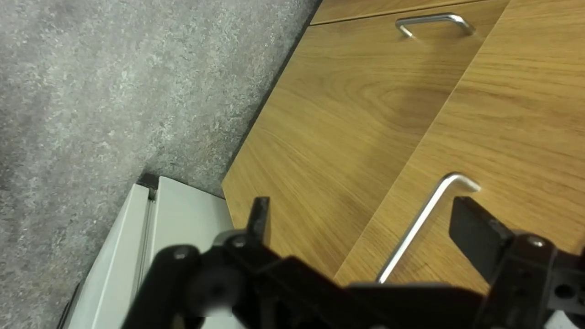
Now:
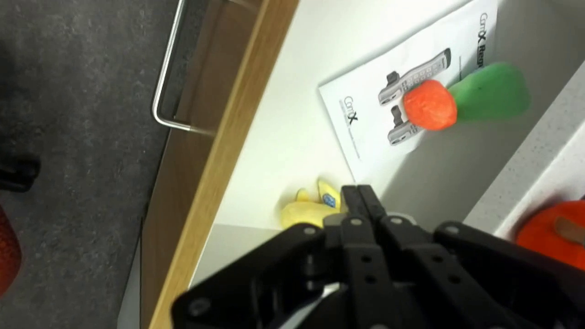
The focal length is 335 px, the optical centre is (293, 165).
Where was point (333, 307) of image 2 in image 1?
on the gripper
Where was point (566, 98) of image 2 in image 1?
out of view
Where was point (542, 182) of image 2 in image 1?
out of view
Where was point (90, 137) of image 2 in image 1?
[35, 198]
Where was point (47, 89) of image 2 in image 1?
out of view
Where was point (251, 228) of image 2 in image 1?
out of view
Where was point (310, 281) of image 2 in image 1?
on the gripper
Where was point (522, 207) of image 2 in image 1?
out of view
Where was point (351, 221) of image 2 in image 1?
on the gripper
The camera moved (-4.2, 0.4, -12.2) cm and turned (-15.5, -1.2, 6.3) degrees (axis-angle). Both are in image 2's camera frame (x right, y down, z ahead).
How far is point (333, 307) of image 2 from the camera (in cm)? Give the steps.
In image 1: it moves with the camera, so can't triangulate
Estimated depth ≈ 8.8 cm
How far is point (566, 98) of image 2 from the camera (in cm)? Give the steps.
In image 1: out of view, so can't triangulate
Estimated depth ≈ 27.3 cm
